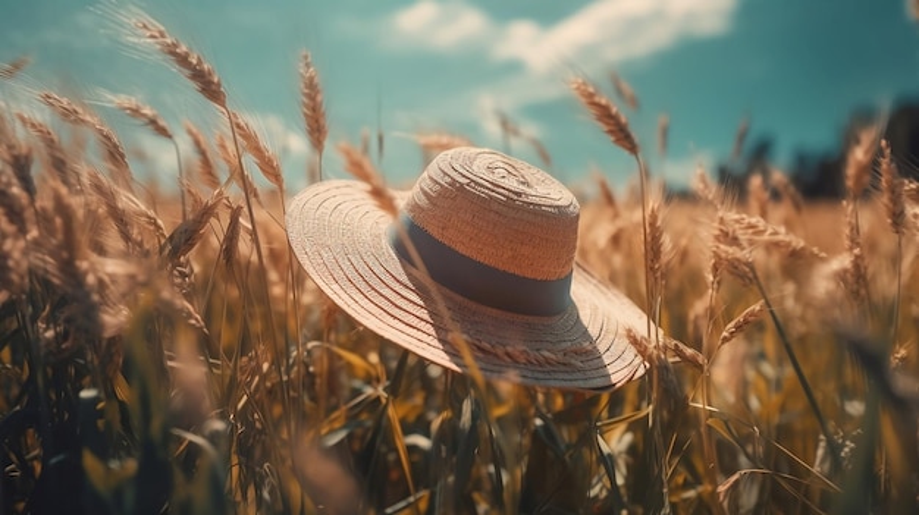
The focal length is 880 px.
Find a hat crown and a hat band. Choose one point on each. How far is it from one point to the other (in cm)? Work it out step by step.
Hat crown: at (498, 213), depth ~ 83.8 cm
Hat band: at (482, 276), depth ~ 84.0 cm
Offset across the image ~ 6.2 cm
Depth offset = 84.0 - 83.8 = 0.2 cm
Straight-line distance = sqrt(offset across the image**2 + depth offset**2) = sqrt(6.2**2 + 0.2**2) = 6.2 cm
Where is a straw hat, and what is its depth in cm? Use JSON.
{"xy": [471, 272], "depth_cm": 84.0}
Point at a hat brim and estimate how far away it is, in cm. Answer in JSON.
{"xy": [439, 313], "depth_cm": 80.2}
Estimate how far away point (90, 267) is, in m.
0.588
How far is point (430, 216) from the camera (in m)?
0.862
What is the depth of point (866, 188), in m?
0.918
